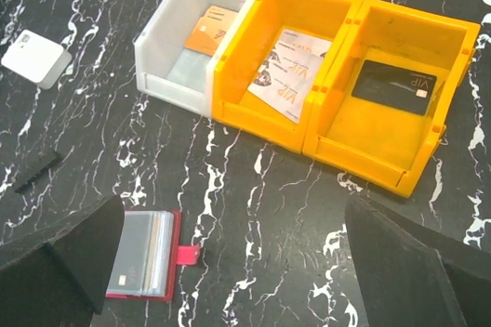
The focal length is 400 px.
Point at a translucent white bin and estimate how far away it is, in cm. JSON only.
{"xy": [173, 68], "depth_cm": 57.2}
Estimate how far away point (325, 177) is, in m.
0.462
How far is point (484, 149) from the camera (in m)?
0.428
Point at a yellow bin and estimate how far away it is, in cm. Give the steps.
Position in the image: (376, 140)
Endpoints: (353, 172), (417, 11)
Span in the image = √((417 - 353)² + (172 - 11)²) = 173 px
Physical span ≈ 18.2 cm
Depth = focal length × physical span / span in the image = 400 × 18.2 / 173 = 42.1 cm
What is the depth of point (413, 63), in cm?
48.0
